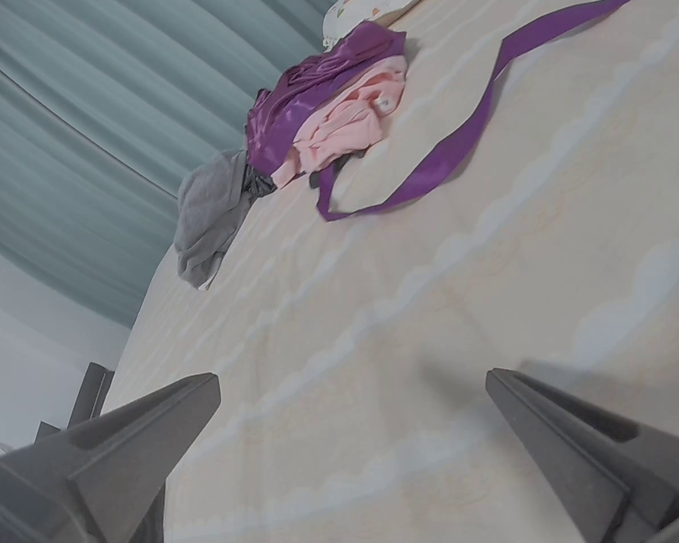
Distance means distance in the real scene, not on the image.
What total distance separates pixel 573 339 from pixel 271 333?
21.4 cm

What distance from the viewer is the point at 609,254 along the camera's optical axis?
86 mm

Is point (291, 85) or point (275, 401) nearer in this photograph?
point (275, 401)

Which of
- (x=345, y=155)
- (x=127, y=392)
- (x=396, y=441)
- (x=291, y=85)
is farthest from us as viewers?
(x=127, y=392)

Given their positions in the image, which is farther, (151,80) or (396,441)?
(151,80)

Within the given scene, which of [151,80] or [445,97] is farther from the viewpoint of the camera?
[151,80]

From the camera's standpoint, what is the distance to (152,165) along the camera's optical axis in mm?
1480

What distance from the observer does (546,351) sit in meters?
0.094

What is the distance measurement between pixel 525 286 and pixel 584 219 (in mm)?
38

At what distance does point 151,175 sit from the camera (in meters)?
1.523

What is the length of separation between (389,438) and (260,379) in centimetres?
13.3

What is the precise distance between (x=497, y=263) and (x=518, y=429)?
0.242 feet

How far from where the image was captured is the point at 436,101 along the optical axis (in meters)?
0.214

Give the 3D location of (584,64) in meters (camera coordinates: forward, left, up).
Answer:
(0.113, -0.145, 0.116)

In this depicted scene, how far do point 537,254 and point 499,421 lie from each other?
0.227 ft

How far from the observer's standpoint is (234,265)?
41.9 centimetres

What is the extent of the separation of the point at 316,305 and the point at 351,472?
0.115 metres

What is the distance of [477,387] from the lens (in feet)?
0.357

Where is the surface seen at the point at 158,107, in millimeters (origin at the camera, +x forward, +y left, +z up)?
(1273, 983, 844)

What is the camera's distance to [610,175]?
0.093 meters

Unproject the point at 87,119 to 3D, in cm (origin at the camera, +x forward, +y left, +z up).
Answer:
(120.8, 144.2, 80.3)

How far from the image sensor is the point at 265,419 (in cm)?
20.0

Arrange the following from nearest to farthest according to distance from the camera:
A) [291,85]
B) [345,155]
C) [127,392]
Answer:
[345,155] → [291,85] → [127,392]
